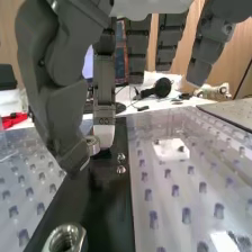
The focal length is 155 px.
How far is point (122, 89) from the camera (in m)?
1.12
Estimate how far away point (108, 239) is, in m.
0.09
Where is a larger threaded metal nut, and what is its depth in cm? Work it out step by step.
Position in the image: (64, 239)
Opposite edges: (49, 237), (86, 237)
Apparent span = 86 − 49 = 37 px
True span ≈ 1.9 cm
Depth = focal length × true span / apparent span = 155 × 1.9 / 37 = 8.0 cm
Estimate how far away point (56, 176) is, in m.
0.18
